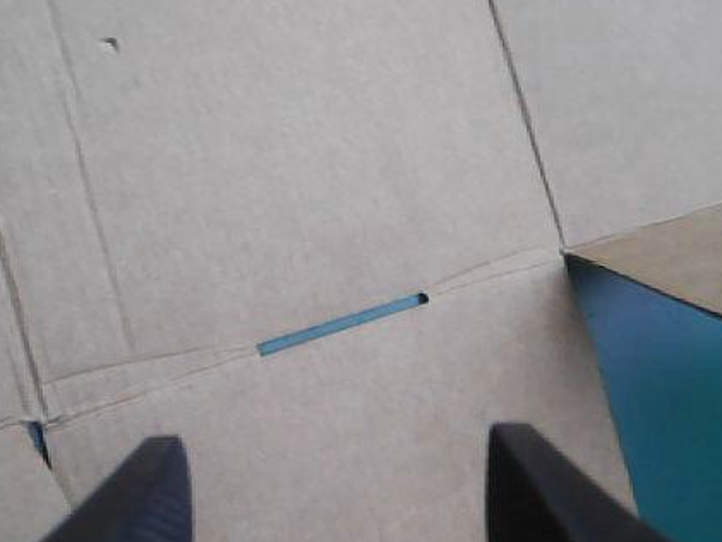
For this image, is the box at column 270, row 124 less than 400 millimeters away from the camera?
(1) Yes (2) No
1
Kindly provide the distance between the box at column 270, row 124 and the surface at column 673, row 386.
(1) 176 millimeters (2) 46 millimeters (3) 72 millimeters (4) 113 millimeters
1
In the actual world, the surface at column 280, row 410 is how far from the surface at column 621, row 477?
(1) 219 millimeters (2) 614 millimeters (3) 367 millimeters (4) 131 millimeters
4
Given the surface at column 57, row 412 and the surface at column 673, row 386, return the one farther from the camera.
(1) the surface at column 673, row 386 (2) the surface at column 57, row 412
1
